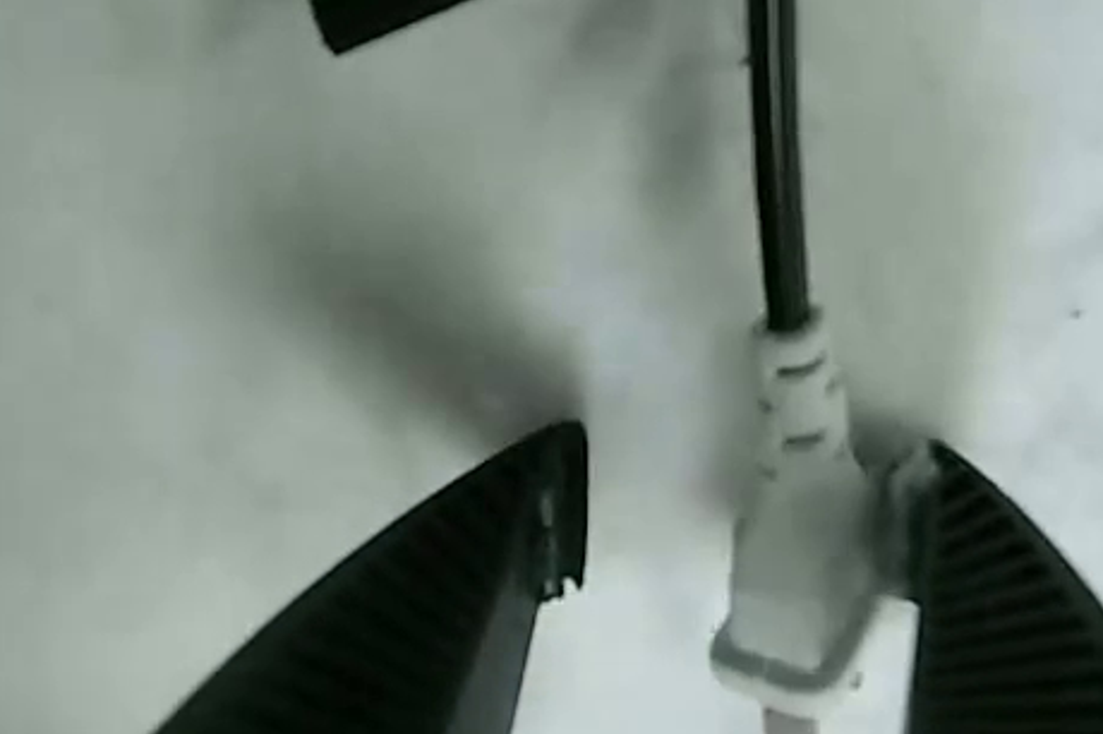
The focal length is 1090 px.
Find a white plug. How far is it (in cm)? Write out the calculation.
Position in the image: (790, 644)
Edge pixels: (738, 531), (871, 550)
Apparent size = √((871 − 738)² + (550 − 531)²) = 134 px
Real size ≈ 1.5 cm
Depth = focal length × real size / apparent size = 1090 × 1.5 / 134 = 12.2 cm
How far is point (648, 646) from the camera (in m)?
0.144
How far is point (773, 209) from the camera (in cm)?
10.9
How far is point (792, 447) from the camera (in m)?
0.123
